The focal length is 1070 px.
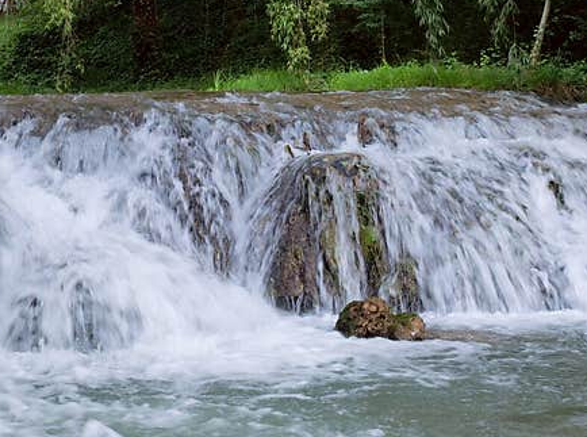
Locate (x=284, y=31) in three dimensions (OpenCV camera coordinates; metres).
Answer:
(-0.09, -2.01, 11.38)

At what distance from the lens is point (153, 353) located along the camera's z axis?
680 cm

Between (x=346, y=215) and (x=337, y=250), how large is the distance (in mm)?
298

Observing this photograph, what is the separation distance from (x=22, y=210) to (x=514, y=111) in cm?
512

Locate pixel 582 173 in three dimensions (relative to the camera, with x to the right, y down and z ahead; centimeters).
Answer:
(245, -39, 922)

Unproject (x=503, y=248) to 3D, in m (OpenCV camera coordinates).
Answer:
(1.61, 0.22, 8.32)

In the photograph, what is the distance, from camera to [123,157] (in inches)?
341

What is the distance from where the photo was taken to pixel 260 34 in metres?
16.2

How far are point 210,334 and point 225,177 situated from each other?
1.76 m

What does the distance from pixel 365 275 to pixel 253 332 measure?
1053 millimetres

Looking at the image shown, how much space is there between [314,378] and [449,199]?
285 centimetres

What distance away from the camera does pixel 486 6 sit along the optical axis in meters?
12.0

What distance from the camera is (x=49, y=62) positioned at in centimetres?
1706

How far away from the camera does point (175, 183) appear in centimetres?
846

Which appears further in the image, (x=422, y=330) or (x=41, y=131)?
(x=41, y=131)

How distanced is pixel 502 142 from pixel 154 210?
10.5ft

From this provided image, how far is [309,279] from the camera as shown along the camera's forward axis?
776 cm

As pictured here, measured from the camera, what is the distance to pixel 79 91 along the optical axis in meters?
15.7

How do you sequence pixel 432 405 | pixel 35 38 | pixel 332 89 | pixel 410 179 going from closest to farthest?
pixel 432 405 < pixel 410 179 < pixel 332 89 < pixel 35 38

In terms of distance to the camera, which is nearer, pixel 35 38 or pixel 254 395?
pixel 254 395

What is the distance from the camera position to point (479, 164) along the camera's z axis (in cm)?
905

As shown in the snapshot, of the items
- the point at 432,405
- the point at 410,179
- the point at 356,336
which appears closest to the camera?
the point at 432,405

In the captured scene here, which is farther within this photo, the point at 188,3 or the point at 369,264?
the point at 188,3
